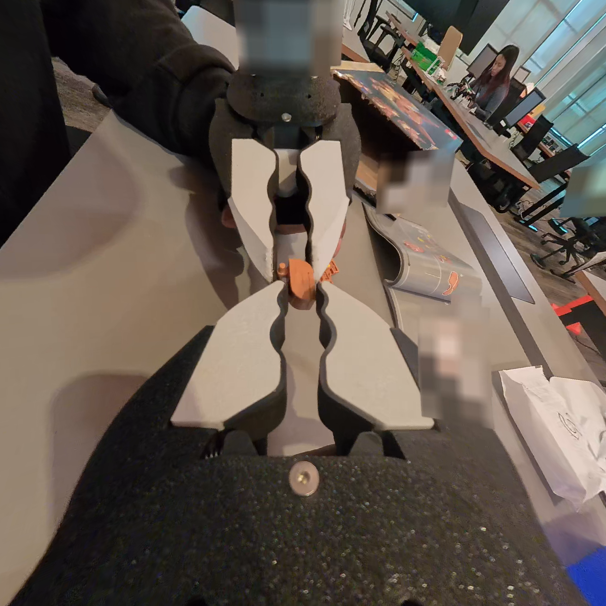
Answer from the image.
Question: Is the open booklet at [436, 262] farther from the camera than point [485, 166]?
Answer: nope

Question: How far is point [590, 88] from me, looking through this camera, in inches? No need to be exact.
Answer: The camera is 177 in from point [590, 88].

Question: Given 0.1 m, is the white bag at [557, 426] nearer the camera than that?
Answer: nope

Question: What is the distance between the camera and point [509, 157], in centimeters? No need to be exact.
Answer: The depth is 217 cm.

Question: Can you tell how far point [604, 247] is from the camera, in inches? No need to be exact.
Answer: Looks like 123 in.

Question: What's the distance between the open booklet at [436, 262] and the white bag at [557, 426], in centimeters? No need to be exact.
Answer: 21 cm or so.

